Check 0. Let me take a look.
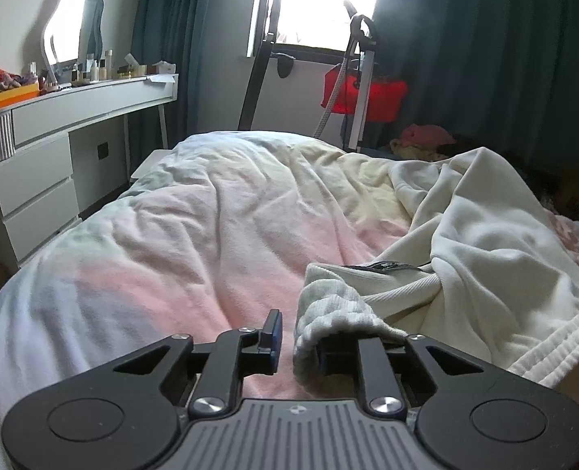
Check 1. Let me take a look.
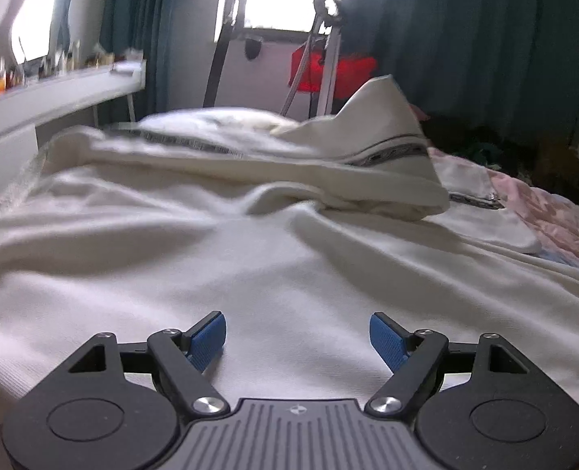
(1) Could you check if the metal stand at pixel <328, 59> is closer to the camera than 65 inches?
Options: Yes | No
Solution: Yes
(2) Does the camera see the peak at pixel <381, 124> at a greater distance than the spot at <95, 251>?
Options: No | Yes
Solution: Yes
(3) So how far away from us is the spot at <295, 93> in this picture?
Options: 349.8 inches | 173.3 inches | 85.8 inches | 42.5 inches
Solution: 42.5 inches
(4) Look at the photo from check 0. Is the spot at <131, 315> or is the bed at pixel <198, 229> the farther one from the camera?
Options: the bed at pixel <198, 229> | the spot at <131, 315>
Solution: the bed at pixel <198, 229>
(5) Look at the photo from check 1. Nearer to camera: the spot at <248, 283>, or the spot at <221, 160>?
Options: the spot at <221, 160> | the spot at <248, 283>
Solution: the spot at <248, 283>
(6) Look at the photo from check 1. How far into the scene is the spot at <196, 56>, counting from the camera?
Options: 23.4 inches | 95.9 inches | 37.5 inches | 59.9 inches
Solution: 59.9 inches
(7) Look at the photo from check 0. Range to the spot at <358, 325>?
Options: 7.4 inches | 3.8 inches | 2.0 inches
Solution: 3.8 inches
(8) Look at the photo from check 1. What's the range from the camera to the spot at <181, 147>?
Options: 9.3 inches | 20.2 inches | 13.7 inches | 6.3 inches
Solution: 13.7 inches
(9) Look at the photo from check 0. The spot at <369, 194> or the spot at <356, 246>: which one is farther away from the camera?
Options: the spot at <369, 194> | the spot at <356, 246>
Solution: the spot at <369, 194>
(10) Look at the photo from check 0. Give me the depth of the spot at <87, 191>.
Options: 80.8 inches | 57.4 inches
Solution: 57.4 inches
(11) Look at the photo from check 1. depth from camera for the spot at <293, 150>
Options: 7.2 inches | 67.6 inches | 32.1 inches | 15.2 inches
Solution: 15.2 inches
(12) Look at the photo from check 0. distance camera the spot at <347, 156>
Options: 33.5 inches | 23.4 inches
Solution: 23.4 inches
